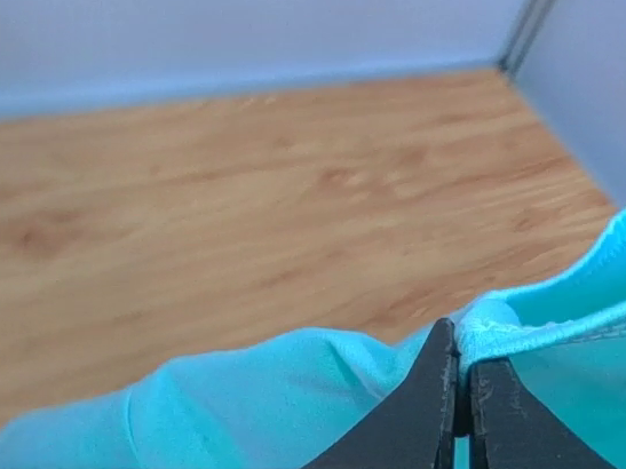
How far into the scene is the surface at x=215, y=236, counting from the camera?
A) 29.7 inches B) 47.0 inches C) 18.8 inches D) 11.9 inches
A) 29.7 inches
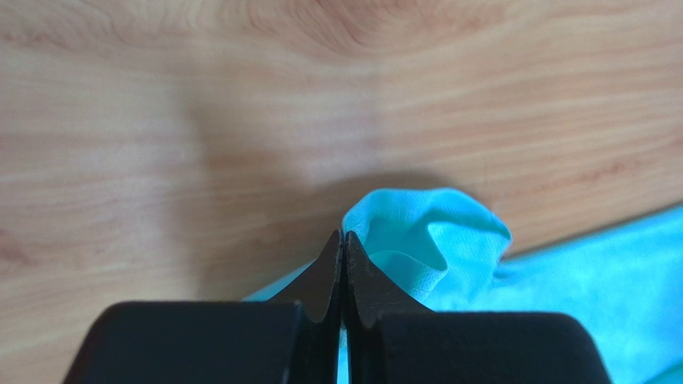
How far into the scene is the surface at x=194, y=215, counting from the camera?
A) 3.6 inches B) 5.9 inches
B) 5.9 inches
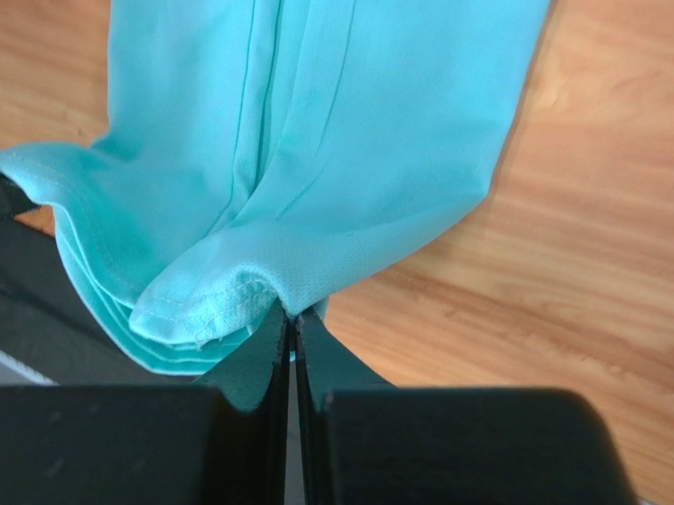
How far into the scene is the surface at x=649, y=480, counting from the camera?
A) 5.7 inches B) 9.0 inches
B) 9.0 inches
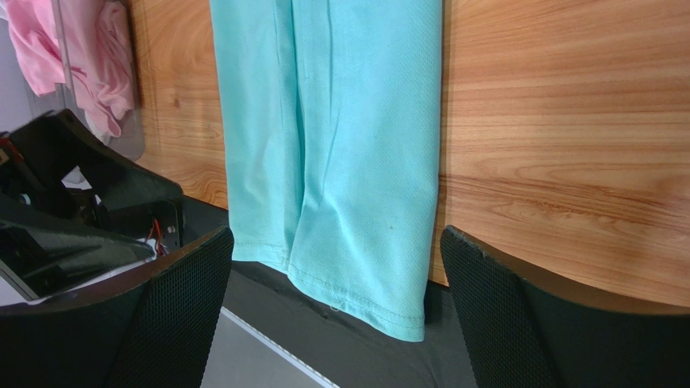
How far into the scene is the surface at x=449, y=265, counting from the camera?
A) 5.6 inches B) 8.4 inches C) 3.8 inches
A) 5.6 inches
